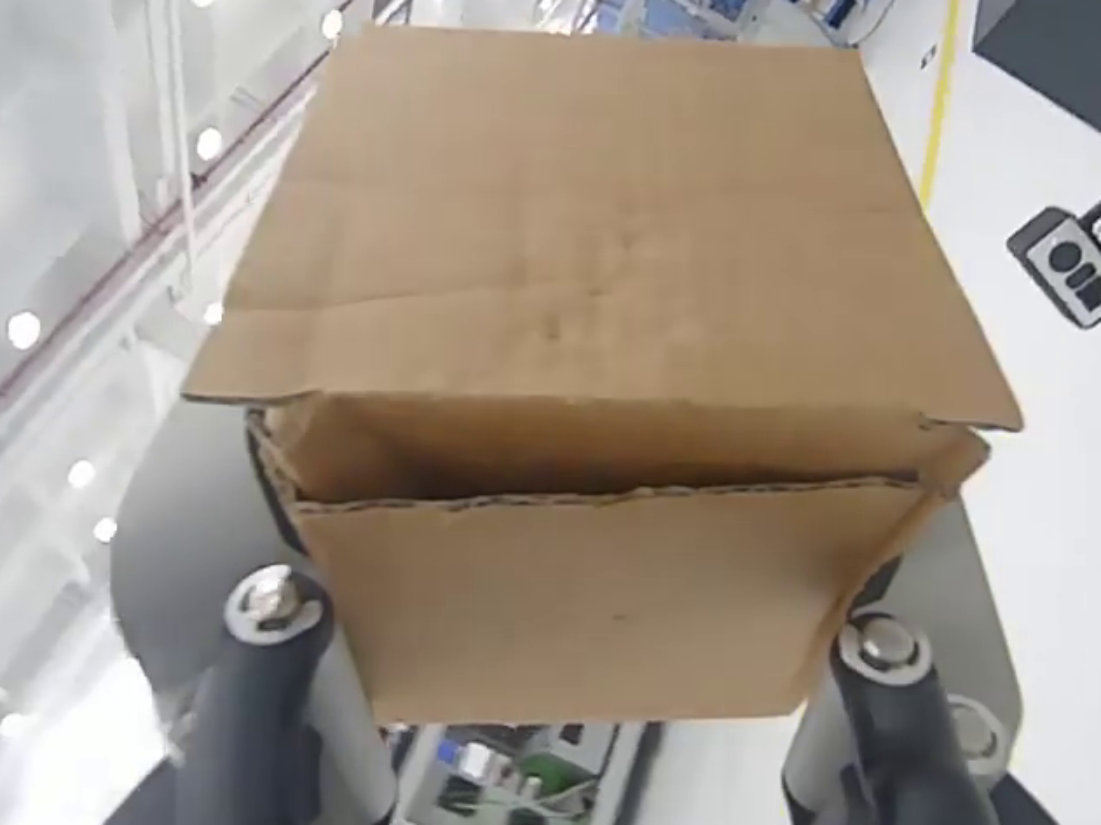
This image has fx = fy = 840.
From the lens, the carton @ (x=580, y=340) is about 9 centimeters away.
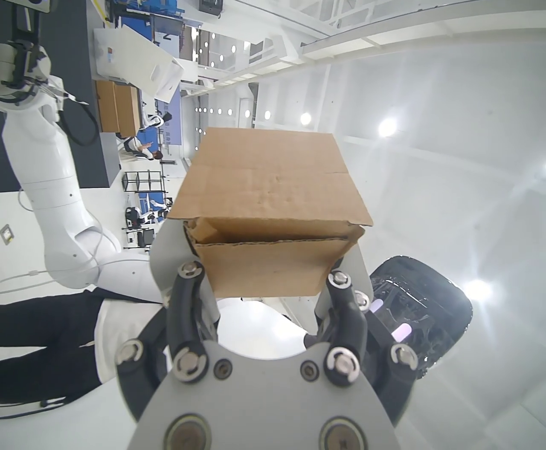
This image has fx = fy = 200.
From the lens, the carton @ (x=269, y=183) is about 9 centimeters away.
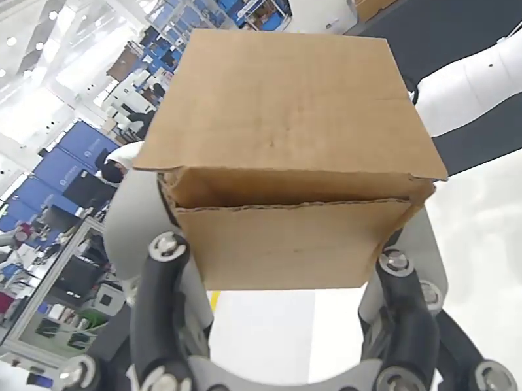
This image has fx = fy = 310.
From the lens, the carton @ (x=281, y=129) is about 9 centimeters away.
